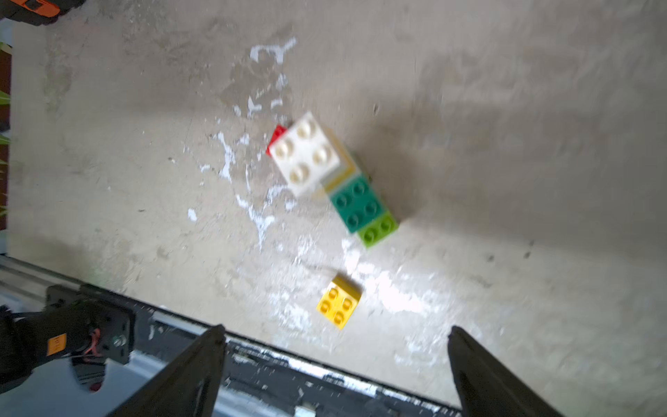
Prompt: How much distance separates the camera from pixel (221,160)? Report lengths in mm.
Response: The depth is 289mm.

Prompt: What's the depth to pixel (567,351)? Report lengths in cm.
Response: 18.5cm, roughly.

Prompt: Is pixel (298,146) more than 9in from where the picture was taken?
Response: No

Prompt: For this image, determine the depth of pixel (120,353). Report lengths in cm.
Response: Somewhere near 34.4cm.

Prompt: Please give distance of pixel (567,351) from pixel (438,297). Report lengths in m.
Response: The distance is about 0.098m.

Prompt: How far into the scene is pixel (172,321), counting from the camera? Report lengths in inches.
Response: 12.8in, roughly.

